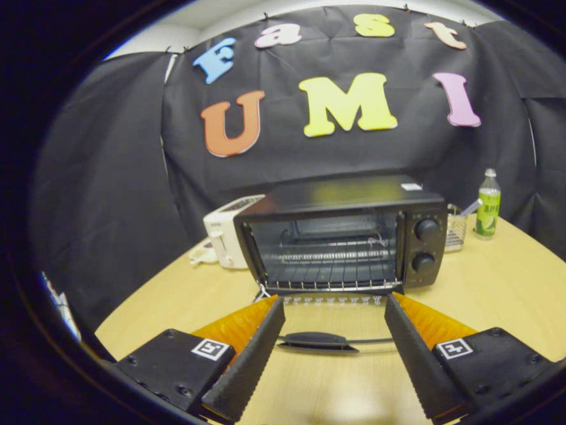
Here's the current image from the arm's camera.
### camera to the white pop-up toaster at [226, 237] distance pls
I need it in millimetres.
465 millimetres

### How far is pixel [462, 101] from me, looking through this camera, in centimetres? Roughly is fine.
43 centimetres

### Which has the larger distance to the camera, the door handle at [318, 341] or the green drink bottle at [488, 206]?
The green drink bottle

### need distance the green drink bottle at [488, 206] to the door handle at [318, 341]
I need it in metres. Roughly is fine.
0.47 metres

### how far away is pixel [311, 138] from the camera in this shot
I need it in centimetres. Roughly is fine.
66 centimetres

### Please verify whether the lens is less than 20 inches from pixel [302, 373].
Yes

